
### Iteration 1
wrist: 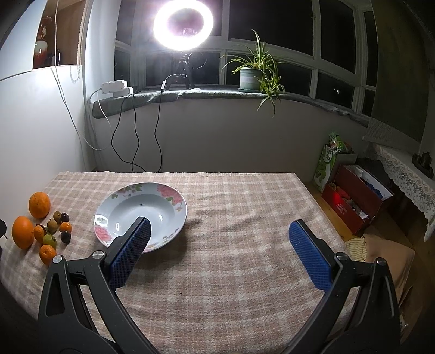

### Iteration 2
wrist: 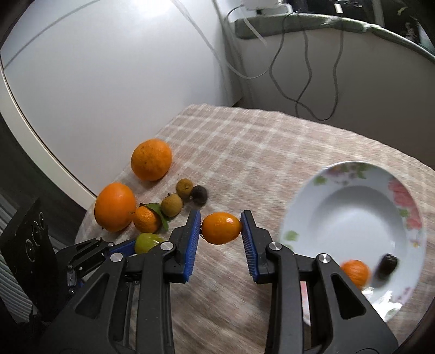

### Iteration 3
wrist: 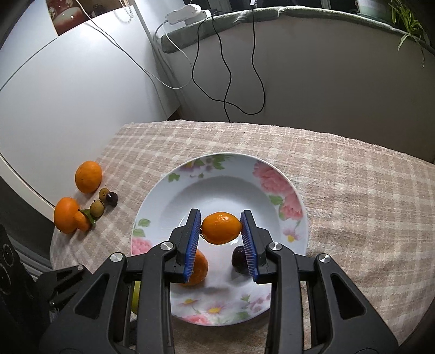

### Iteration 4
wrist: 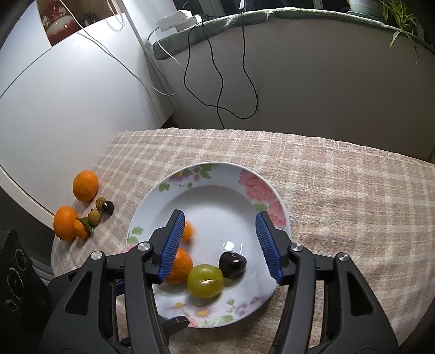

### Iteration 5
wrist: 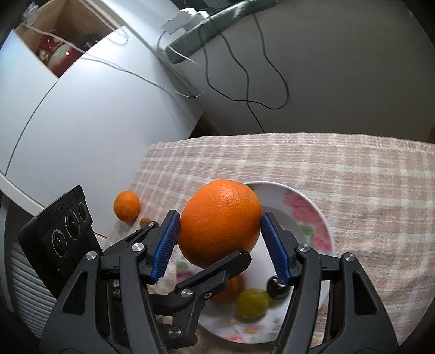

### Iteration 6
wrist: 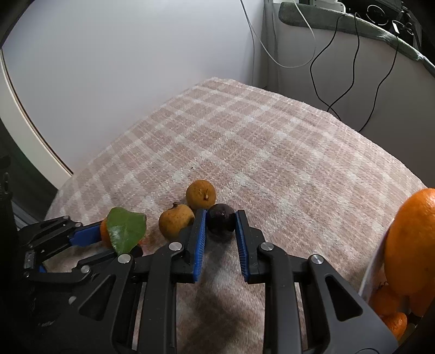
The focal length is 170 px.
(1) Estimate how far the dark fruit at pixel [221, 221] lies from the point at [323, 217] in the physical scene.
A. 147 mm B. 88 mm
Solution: B. 88 mm
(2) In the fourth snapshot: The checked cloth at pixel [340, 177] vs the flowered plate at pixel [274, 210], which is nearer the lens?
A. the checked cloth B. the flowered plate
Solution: B. the flowered plate
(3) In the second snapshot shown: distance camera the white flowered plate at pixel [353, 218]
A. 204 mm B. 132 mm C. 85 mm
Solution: B. 132 mm
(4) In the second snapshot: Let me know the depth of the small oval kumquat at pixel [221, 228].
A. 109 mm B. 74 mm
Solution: A. 109 mm
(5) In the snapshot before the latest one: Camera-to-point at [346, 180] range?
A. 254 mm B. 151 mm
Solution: B. 151 mm
